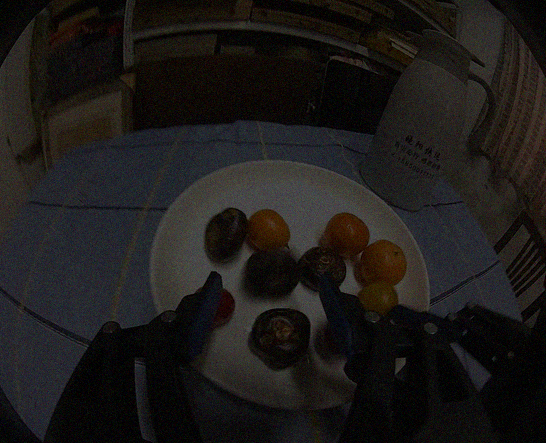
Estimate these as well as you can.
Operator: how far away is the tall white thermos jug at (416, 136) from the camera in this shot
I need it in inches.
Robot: approximately 8.5 inches
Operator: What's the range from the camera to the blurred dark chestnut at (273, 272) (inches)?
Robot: approximately 5.8 inches
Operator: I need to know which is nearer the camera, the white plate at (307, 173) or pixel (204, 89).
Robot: the white plate at (307, 173)
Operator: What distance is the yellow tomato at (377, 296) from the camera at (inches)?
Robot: approximately 5.4 inches
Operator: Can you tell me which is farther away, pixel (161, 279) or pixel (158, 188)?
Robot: pixel (158, 188)
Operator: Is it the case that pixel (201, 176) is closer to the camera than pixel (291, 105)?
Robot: yes
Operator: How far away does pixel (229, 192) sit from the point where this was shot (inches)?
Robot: approximately 8.8 inches
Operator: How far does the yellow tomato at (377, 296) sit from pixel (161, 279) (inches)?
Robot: approximately 6.3 inches
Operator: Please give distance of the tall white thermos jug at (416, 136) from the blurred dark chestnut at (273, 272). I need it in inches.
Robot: approximately 10.3 inches
